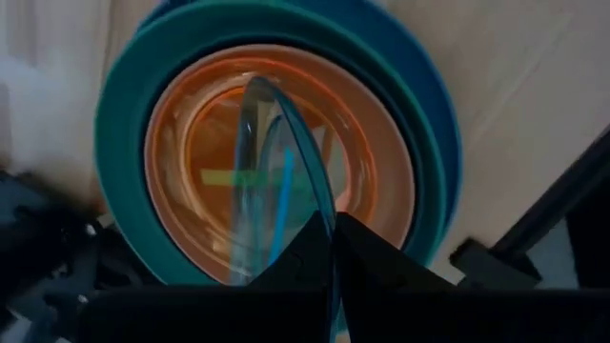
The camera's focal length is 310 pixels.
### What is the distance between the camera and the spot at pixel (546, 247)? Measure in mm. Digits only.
218

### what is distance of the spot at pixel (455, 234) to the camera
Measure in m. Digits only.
0.229

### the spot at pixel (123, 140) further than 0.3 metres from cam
no

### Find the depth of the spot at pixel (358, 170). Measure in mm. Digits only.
191

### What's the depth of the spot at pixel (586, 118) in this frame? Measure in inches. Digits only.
7.2

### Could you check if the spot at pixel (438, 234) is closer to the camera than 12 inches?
yes

